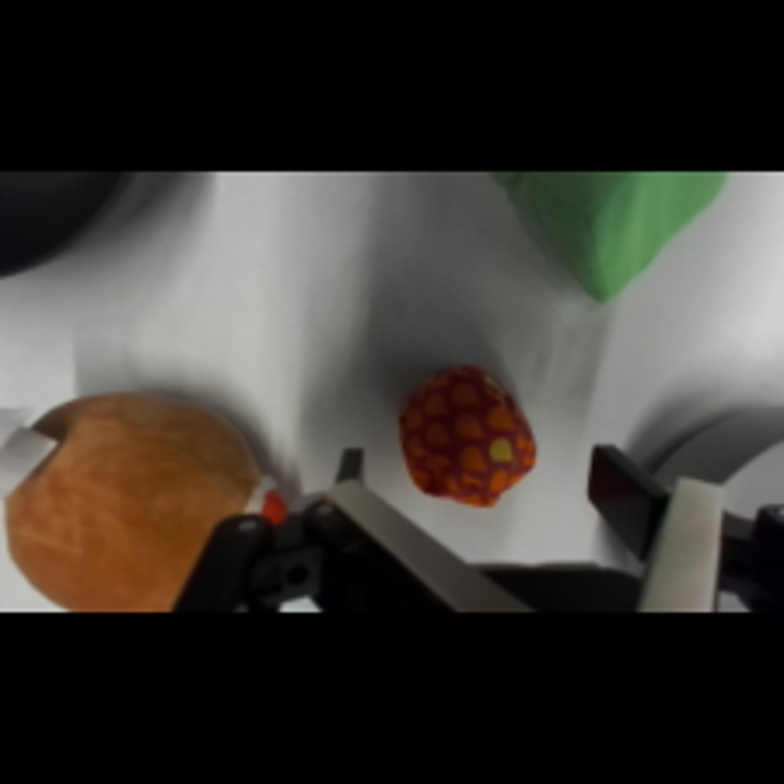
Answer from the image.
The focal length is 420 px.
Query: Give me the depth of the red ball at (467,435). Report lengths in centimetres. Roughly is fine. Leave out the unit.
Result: 19
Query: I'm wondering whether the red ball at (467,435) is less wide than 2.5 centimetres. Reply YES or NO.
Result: NO
